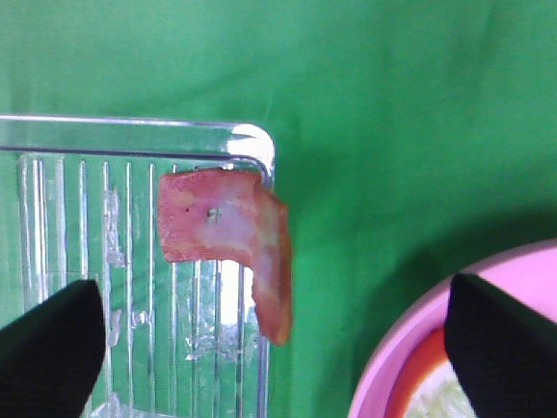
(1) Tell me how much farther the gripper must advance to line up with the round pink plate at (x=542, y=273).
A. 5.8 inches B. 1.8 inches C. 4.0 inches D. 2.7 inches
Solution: D.
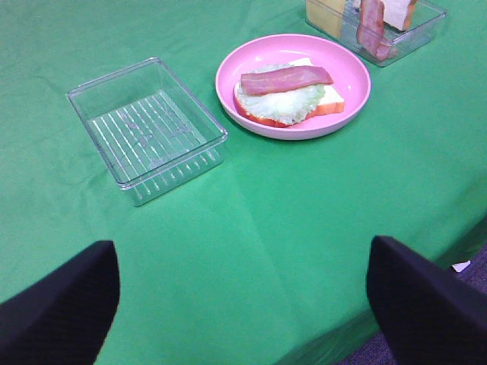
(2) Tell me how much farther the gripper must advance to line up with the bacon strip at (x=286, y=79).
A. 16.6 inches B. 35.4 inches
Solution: A.
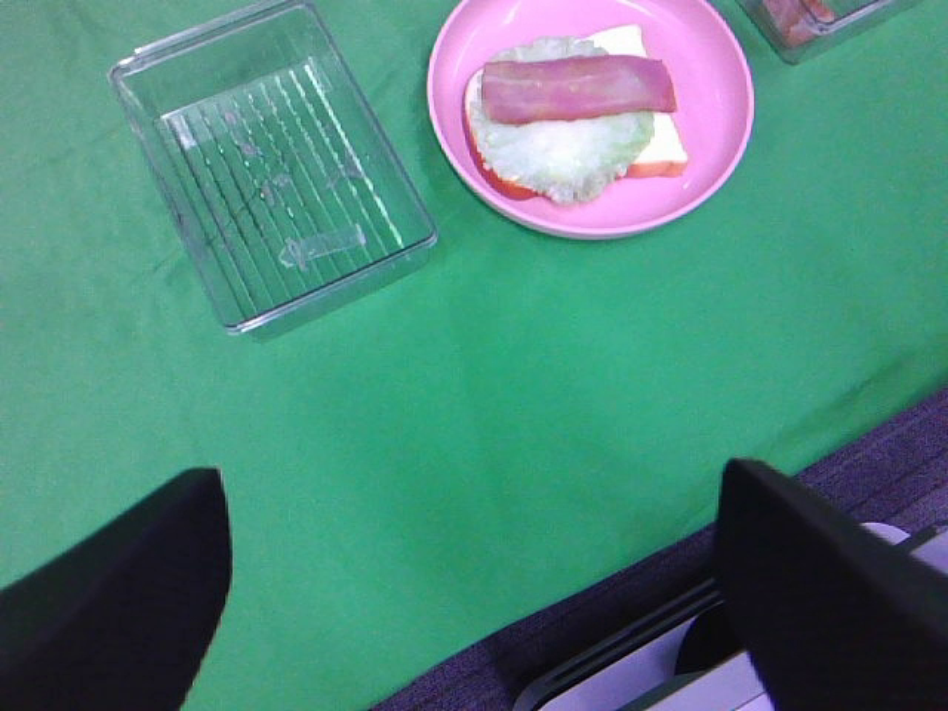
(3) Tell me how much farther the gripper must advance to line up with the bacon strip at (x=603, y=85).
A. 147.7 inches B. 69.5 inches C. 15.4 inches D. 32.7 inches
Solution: C.
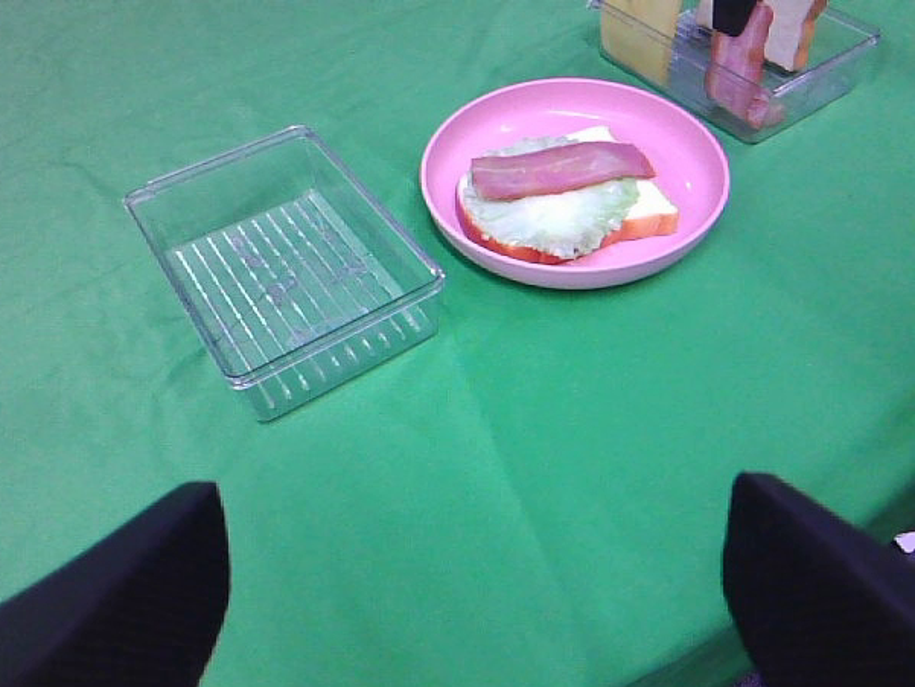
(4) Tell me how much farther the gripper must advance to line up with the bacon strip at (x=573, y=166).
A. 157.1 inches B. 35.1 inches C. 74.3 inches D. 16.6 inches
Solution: D.
